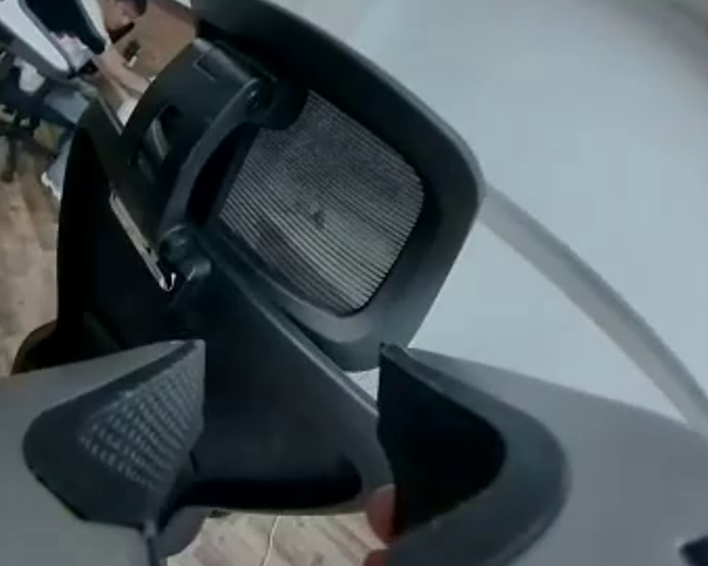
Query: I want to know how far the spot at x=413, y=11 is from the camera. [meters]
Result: 1.423 m
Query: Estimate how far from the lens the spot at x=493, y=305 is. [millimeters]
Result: 1727 mm
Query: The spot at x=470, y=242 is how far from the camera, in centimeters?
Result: 172.3 cm
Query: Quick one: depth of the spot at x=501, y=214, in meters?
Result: 1.668 m
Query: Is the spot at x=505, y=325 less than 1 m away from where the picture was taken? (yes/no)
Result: no
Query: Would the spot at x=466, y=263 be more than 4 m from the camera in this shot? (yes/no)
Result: no
